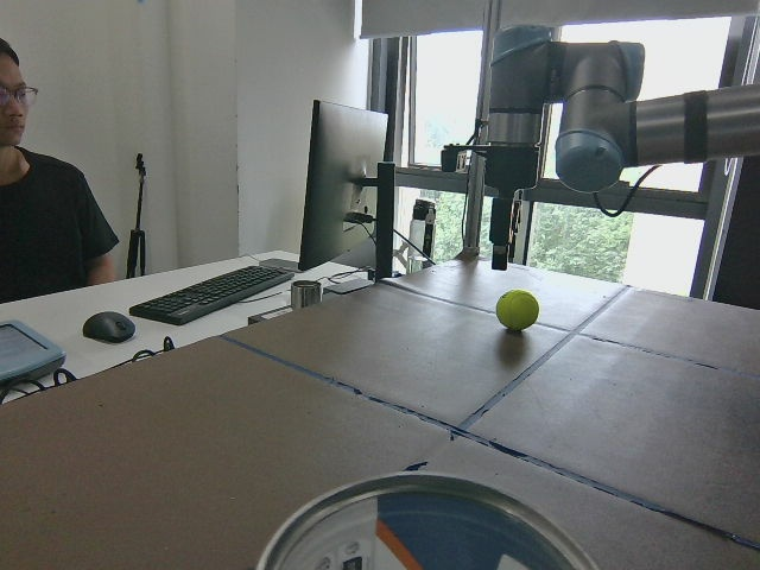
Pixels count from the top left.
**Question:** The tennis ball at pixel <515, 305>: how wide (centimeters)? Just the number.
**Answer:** 6.5

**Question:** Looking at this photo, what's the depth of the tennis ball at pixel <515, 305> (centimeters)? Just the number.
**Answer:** 87.6

